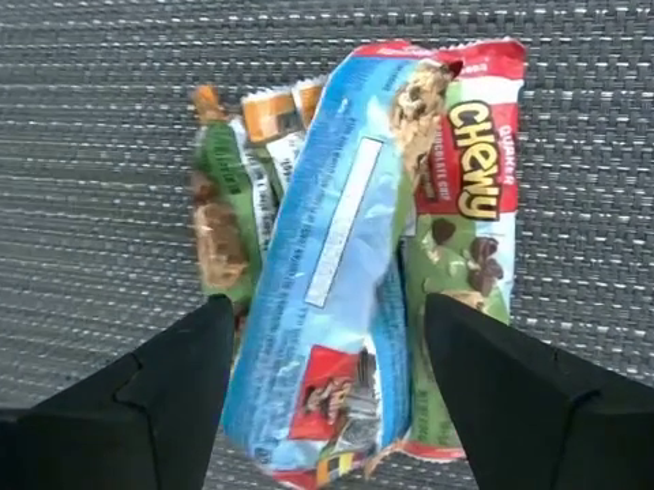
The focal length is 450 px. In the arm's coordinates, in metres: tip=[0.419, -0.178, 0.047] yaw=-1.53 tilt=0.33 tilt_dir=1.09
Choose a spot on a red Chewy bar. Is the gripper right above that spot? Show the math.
Red Chewy bar: pixel (470, 178)
Spot straight below the gripper: (345, 305)
Offset right in the image ≈ 0.030 m
Offset up in the image ≈ 0.032 m
Image right, in the arm's axes = (cos(yaw), sin(yaw)) = (cos(-1.53), sin(-1.53)) = (0.041, -0.999)
Image up, in the arm's axes = (-sin(yaw), cos(yaw)) = (0.999, 0.041)
Move = offset right * image right + offset up * image up = 0.030 * (0.041, -0.999) + 0.032 * (0.999, 0.041) = (0.033, -0.029) m
New position = tip + move = (0.419, -0.178) + (0.033, -0.029) = (0.452, -0.207) m
Length of the move = sqrt(0.033^2 + (-0.029)^2) = 0.044 m
Lined up (within 0.02 m)? 0.044 >= 0.02, so no
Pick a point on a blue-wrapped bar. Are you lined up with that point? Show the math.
Blue-wrapped bar: pixel (334, 259)
Spot straight below the gripper: (345, 305)
Offset right in the image ≈ -0.004 m
Offset up in the image ≈ 0.012 m
Image right, in the arm's axes = (cos(yaw), sin(yaw)) = (cos(-1.53), sin(-1.53)) = (0.041, -0.999)
Image up, in the arm's axes = (-sin(yaw), cos(yaw)) = (0.999, 0.041)
Move = offset right * image right + offset up * image up = -0.004 * (0.041, -0.999) + 0.012 * (0.999, 0.041) = (0.012, 0.004) m
New position = tip + move = (0.419, -0.178) + (0.012, 0.004) = (0.431, -0.174) m
Length of the move = sqrt(0.012^2 + 0.004^2) = 0.013 m
Lined up (within 0.02 m)? 0.013 < 0.02, so yes
